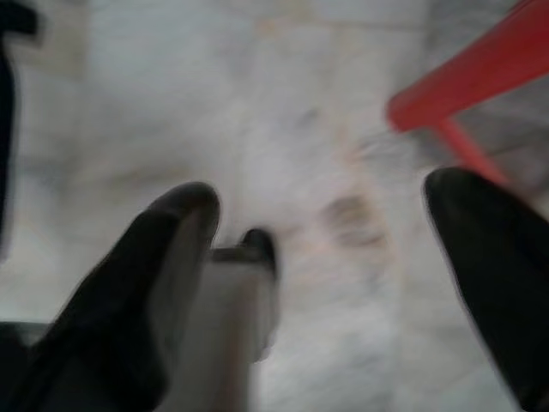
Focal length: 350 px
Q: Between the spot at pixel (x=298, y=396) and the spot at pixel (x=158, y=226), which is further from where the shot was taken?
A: The spot at pixel (x=298, y=396)
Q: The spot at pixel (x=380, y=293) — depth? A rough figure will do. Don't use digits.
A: Sixty-six centimetres
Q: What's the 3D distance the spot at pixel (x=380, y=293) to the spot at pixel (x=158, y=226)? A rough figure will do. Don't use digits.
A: Sixty-five centimetres
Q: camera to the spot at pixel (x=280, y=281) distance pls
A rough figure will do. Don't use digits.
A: Sixty-six centimetres
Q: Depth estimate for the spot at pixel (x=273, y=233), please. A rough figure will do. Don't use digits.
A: Sixty-six centimetres
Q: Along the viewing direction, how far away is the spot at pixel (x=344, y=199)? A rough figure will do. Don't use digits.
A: Sixty-six centimetres
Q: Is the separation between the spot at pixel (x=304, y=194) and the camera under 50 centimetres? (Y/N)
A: N
